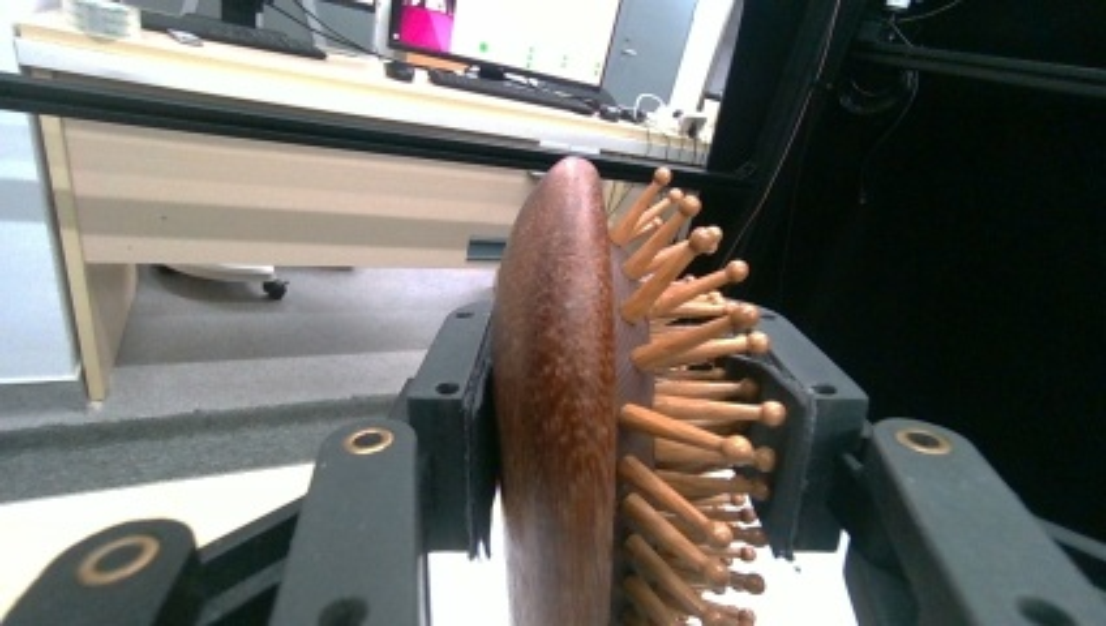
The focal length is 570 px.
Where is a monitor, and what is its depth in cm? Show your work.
Position in the image: (536, 37)
Edges: (389, 44), (609, 44)
Apparent span = 609 - 389 = 220 px
Physical span ~ 60.6 cm
Depth = focal length * physical span / apparent span = 570 * 60.6 / 220 = 157.0 cm
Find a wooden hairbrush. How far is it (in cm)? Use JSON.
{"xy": [582, 397], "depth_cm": 7.2}
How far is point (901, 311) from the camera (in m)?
1.226
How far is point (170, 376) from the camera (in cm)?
132.6
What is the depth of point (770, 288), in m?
1.386
